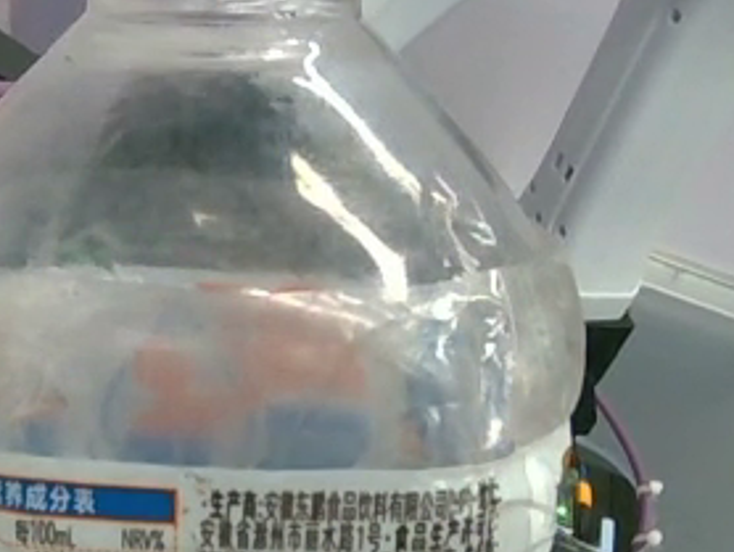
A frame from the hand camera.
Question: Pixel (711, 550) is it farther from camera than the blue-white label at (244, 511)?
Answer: Yes.

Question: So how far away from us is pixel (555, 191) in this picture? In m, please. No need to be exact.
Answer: 0.50 meters.

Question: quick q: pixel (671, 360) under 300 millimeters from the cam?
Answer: No.

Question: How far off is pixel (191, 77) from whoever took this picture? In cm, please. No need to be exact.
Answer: 9 centimeters.

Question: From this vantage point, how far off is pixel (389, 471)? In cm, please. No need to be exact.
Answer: 8 centimeters.

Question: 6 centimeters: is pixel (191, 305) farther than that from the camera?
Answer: Yes.

